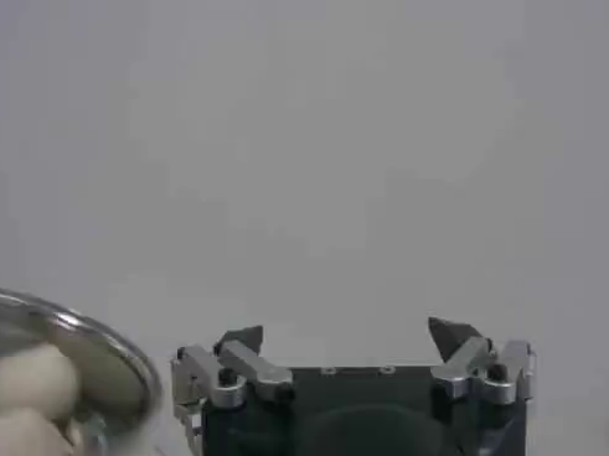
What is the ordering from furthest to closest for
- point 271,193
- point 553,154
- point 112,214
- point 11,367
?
point 112,214
point 271,193
point 553,154
point 11,367

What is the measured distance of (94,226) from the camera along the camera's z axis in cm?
66.3

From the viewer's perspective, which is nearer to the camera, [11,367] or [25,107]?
[11,367]

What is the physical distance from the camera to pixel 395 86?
1.808ft

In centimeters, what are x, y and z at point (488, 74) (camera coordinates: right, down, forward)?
(23.6, -19.7, 51.5)

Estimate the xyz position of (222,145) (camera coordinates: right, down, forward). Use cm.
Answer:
(-12.0, -12.1, 61.9)

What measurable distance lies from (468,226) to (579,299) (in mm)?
148

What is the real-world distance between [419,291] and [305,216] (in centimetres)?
17.6

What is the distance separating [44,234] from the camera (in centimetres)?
68.1

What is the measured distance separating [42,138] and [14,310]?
15.44 inches

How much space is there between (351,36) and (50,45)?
0.548 metres

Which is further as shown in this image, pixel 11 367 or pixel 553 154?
pixel 553 154

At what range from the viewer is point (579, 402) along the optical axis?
42.5 cm

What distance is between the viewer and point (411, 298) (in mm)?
494

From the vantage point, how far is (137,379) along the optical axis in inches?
15.40

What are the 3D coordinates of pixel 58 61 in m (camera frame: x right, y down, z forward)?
(-0.428, -0.291, 0.747)

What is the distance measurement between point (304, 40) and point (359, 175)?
0.234 metres

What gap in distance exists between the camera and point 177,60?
2.253ft

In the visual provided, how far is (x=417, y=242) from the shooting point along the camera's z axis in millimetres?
502

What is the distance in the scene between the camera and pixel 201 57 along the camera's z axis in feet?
2.209

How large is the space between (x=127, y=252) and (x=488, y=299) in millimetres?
518

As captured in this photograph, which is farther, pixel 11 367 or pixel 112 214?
pixel 112 214

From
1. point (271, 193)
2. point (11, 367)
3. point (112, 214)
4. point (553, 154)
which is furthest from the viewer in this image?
point (112, 214)
